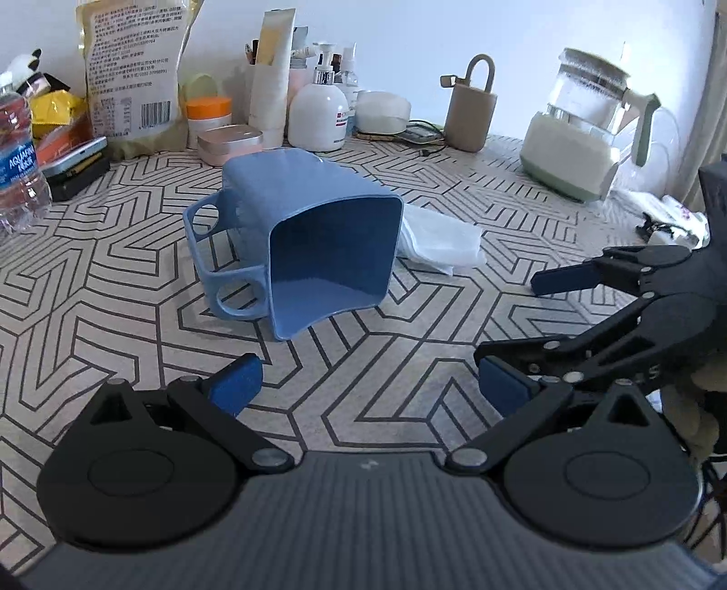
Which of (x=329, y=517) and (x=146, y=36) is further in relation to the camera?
(x=146, y=36)

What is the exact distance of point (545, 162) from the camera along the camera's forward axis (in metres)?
0.443

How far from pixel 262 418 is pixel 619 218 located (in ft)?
1.969

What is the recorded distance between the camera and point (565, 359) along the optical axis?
12.7cm

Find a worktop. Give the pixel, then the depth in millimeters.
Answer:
(408, 408), 151 millimeters

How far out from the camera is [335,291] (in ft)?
0.666

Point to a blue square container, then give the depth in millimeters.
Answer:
[318,245], 217 millimeters

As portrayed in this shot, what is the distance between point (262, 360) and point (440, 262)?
13.5cm

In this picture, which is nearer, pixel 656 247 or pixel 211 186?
pixel 656 247

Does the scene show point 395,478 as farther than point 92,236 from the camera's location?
No

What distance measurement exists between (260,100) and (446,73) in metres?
0.418

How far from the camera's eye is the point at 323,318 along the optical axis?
18.7cm

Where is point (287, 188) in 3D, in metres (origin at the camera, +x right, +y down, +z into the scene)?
(-0.039, -0.047, 0.159)

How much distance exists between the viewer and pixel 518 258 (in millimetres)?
277

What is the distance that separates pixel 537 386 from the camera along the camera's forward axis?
9.7cm

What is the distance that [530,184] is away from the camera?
460 mm

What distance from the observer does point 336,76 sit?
16.05 inches

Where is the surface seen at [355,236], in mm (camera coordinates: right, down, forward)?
(-7, -28, 198)

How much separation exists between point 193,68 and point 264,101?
18.6 centimetres
